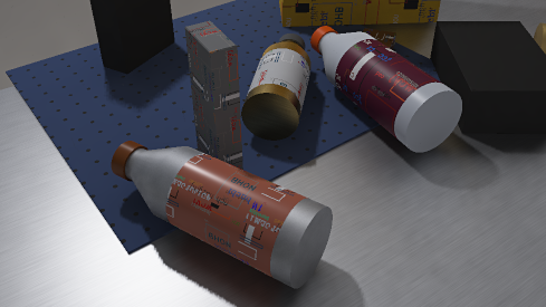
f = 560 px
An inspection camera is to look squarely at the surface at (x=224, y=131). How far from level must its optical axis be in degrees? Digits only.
0
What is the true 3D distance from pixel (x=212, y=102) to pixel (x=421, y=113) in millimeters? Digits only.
176
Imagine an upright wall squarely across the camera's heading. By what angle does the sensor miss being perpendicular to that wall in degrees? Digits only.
50
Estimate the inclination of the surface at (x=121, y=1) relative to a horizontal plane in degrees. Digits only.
90
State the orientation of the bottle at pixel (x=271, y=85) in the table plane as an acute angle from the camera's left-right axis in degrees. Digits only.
80
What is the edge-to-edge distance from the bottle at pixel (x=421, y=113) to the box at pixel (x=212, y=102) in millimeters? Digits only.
129
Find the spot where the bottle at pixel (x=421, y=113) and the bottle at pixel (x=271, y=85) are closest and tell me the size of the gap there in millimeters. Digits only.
6
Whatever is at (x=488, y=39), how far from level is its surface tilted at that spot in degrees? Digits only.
0
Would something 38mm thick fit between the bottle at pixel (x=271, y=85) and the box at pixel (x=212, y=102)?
no
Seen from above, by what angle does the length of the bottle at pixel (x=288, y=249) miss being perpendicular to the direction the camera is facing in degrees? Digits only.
32
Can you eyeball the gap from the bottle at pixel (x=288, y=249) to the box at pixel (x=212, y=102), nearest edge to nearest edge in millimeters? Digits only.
11
